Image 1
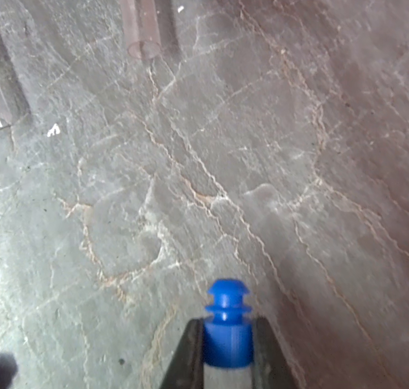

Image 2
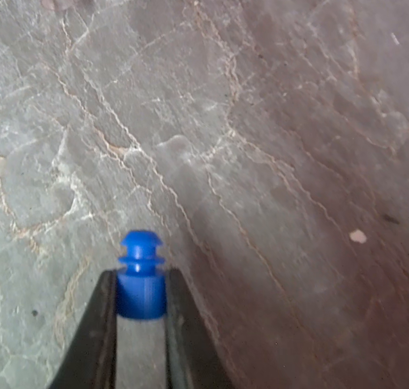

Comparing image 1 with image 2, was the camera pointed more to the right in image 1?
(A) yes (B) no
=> (B)
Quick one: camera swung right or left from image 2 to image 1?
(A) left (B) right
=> (A)
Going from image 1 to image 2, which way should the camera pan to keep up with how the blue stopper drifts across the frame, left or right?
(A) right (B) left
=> (B)
